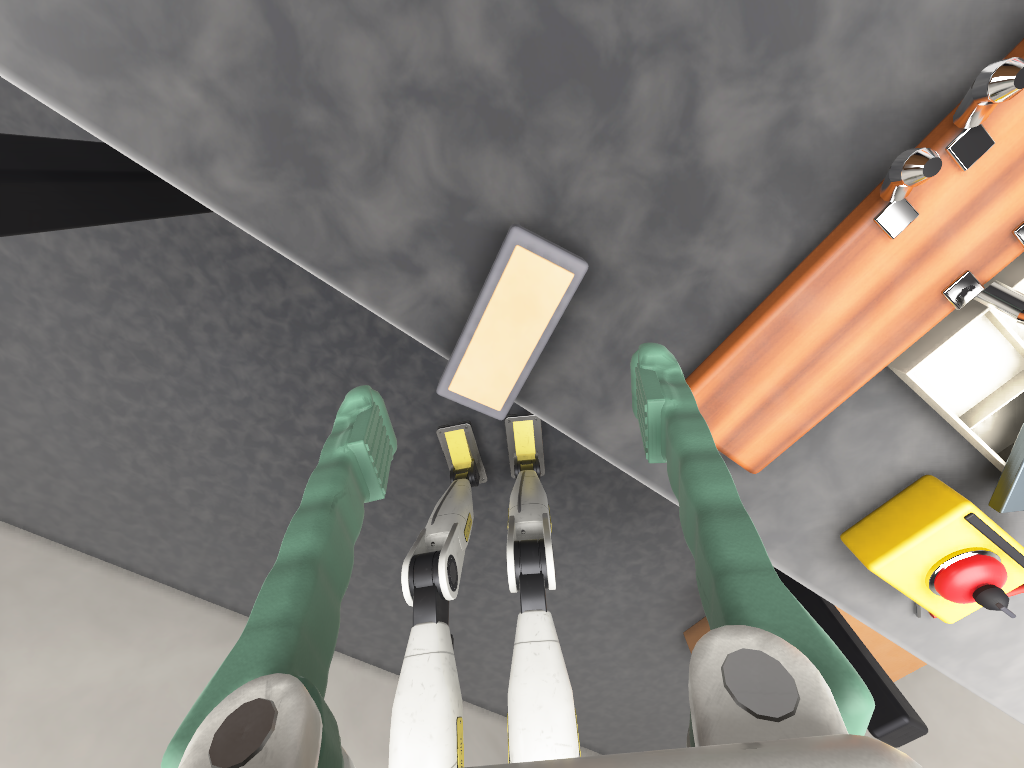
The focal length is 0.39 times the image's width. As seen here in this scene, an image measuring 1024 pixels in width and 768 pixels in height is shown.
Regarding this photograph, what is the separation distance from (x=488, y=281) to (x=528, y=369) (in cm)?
7.3

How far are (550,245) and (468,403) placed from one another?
0.439 ft

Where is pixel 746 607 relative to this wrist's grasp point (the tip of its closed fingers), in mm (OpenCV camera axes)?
(41, 31, -105)

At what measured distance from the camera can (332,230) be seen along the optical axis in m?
0.298

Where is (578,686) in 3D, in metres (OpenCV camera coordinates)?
(0.294, 1.337, 1.874)

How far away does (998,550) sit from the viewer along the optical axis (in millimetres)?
380

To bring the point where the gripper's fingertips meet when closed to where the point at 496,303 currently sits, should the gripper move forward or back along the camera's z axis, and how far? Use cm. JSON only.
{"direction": "forward", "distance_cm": 12.0}

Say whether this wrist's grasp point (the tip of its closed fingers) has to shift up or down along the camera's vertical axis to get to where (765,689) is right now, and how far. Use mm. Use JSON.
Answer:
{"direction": "down", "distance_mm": 35}

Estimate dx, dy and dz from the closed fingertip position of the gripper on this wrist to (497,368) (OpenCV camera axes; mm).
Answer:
(-9, -19, 142)

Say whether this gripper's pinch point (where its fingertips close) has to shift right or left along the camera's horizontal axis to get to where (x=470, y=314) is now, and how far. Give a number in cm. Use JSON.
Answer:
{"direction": "left", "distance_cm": 2.9}

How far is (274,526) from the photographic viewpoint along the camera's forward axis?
56.98 inches

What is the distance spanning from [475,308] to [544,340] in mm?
56

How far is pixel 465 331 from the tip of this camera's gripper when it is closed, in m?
0.145

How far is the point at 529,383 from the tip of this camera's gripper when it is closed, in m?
0.177

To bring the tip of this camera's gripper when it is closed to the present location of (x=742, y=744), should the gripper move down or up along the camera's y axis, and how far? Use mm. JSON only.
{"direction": "down", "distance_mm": 34}

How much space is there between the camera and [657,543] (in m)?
1.501

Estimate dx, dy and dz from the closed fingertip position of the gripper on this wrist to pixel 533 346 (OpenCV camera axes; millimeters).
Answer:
(17, -35, 135)

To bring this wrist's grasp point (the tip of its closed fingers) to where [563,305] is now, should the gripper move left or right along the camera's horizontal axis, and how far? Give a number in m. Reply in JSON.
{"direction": "right", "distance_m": 0.038}

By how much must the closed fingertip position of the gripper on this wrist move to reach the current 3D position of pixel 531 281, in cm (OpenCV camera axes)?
(1.5, -7.7, 11.4)

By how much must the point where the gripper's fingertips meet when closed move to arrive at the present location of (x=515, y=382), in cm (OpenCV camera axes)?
(0.4, -0.8, 14.8)
